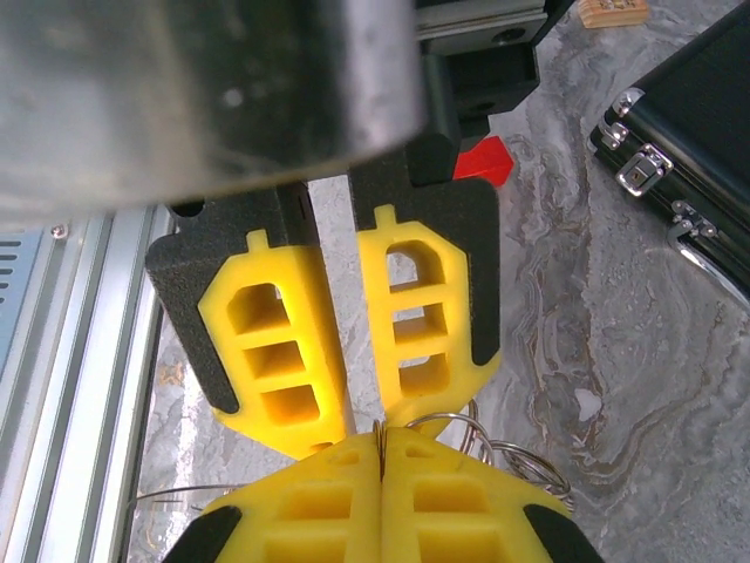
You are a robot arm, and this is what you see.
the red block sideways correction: 8 cm to the right.
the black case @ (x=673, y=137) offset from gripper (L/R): 21 cm to the right.
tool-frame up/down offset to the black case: 3 cm up.
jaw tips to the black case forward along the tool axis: 26 cm.
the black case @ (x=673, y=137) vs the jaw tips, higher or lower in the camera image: Higher.
